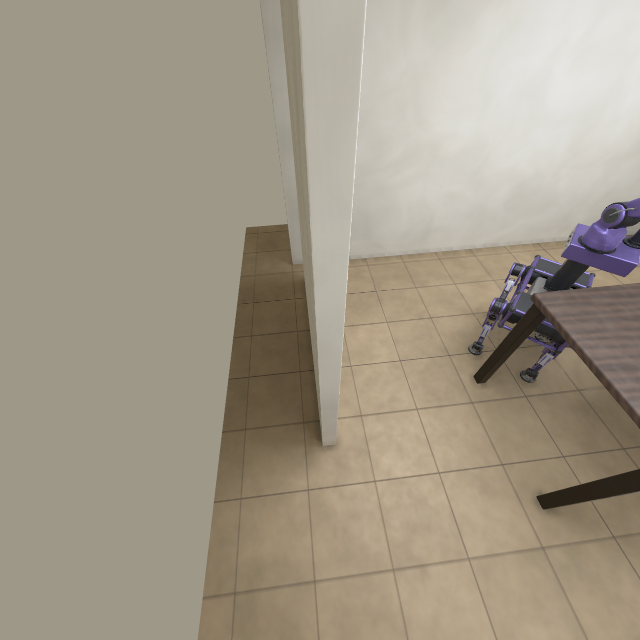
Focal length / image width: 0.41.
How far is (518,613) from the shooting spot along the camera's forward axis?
1165 mm

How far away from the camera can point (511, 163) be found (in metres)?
2.174

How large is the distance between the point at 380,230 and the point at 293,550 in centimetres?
236.0

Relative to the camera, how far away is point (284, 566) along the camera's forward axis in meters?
1.278

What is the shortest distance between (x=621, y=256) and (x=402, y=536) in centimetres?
169.0

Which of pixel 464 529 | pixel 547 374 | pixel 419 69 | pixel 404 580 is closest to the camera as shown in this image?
pixel 404 580

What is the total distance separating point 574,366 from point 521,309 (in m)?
0.843

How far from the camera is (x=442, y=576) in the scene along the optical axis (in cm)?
124.3

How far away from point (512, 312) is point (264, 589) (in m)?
1.855

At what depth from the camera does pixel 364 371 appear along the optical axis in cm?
192.3

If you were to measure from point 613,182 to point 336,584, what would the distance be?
3.634m

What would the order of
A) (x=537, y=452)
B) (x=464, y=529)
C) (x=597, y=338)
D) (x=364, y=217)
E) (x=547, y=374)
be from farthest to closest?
(x=364, y=217)
(x=547, y=374)
(x=537, y=452)
(x=464, y=529)
(x=597, y=338)

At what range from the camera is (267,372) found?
1.936m

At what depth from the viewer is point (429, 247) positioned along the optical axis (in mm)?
2718

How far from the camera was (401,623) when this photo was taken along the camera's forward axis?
45.44 inches

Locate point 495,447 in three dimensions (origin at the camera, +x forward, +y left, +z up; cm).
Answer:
(158.6, -101.2, -73.5)

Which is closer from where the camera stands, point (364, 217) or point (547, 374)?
point (547, 374)

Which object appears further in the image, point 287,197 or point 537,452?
point 287,197

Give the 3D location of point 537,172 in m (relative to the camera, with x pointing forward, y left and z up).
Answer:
(2.254, -1.782, 1.208)

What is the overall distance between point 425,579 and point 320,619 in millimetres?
489

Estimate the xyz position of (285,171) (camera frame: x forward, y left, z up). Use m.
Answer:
(2.038, 0.256, 1.100)

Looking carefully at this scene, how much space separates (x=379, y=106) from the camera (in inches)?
70.77

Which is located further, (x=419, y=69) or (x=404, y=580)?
(x=419, y=69)
